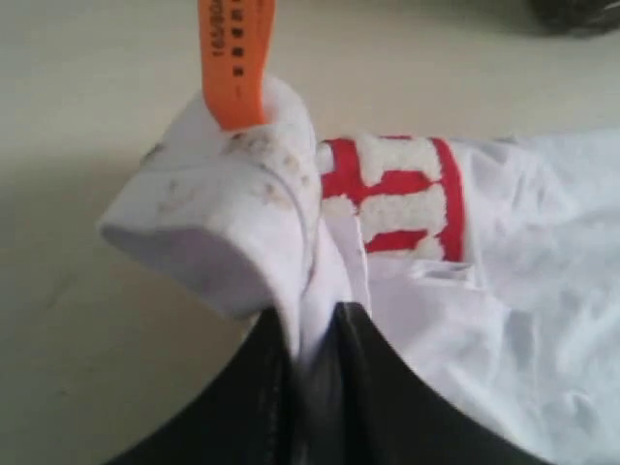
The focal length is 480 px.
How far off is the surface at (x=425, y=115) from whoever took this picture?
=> 31.6 centimeters
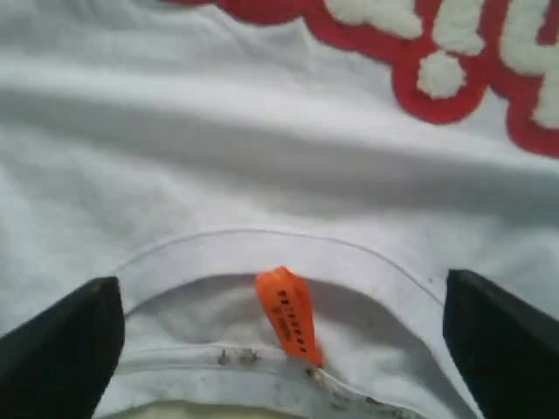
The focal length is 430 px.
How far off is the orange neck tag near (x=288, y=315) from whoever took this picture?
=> 18.4 centimeters
